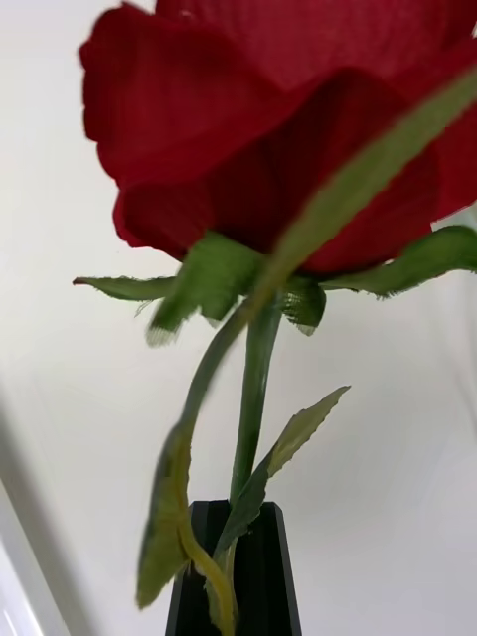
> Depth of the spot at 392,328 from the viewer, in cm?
32.4
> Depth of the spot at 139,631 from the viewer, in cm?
30.4
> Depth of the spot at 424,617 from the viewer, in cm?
34.2
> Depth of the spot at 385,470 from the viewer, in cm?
32.9
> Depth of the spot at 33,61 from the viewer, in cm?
27.5
